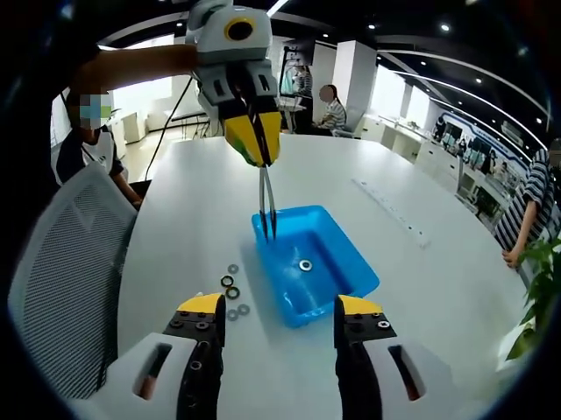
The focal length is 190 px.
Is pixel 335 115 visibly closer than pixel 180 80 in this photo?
Yes

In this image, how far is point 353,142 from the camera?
905 millimetres

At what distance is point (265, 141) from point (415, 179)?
2.512 feet

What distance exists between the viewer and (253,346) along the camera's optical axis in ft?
0.559

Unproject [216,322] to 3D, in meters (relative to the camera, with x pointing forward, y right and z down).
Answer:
(0.075, -0.032, 0.053)

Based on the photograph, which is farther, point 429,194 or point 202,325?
point 429,194

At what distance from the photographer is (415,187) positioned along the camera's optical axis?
0.572 m

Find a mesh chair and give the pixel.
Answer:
[61,263]

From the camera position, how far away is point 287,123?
2.231 metres

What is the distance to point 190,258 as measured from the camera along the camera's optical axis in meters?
0.254

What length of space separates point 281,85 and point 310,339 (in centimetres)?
207.3

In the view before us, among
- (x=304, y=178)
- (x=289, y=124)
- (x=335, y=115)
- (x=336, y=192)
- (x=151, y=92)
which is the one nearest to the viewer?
(x=336, y=192)

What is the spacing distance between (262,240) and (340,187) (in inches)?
12.43

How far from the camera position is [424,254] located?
30.7cm

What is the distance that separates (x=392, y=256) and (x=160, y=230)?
1.422 ft

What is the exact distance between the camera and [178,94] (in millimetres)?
2935

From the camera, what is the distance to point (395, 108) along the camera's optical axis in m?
3.828

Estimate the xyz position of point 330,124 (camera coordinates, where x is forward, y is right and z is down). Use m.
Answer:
(2.041, 0.606, -1.109)
